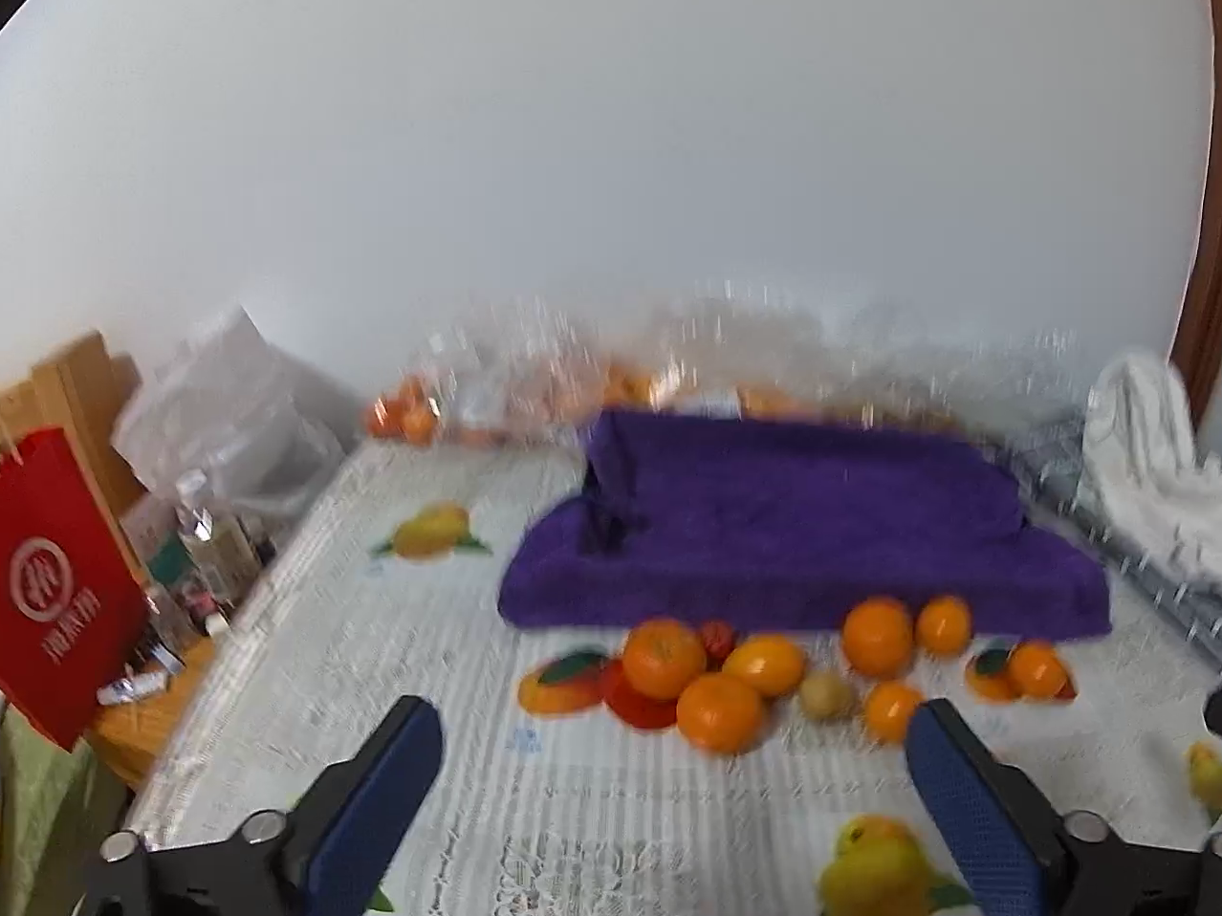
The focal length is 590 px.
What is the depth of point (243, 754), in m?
0.226
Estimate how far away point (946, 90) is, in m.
0.405
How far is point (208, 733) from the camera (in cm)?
23.0
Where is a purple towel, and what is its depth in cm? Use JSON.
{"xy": [696, 519], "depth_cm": 40.6}
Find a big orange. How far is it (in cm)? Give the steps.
Location: (665, 653)
Edges: (632, 685), (691, 628)
Size in pixels = √((691 - 632)² + (685 - 628)²) = 82 px
Real size ≈ 4.0 cm
Distance = focal length · real size / size in pixels = 590 · 4.0 / 82 = 28.8 cm
